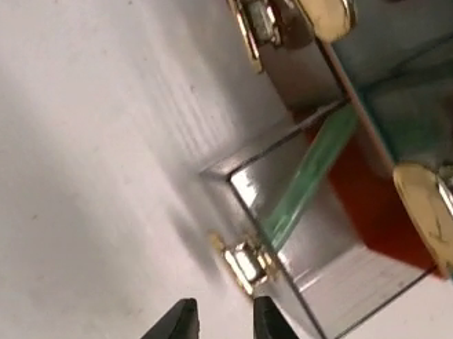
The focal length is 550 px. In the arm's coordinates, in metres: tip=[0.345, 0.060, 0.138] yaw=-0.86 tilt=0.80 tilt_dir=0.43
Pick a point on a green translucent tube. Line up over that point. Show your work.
Green translucent tube: at (339, 127)
Where the gripper would land: (168, 255)
Offset right in the picture: about 0.070 m
Offset up in the picture: about 0.057 m
Picture right, in the arm's axes = (cos(yaw), sin(yaw)) = (cos(-0.86), sin(-0.86)) = (0.652, -0.758)
Picture up, in the arm's axes = (-sin(yaw), cos(yaw)) = (0.758, 0.652)
Move = offset right * picture right + offset up * picture up = 0.070 * (0.652, -0.758) + 0.057 * (0.758, 0.652) = (0.089, -0.016) m
New position = tip + move = (0.345, 0.060) + (0.089, -0.016) = (0.434, 0.044) m
Distance to move = sqrt(0.089^2 + (-0.016)^2) = 0.090 m
Already lined up (within 0.02 m)? 0.090 >= 0.02, so no
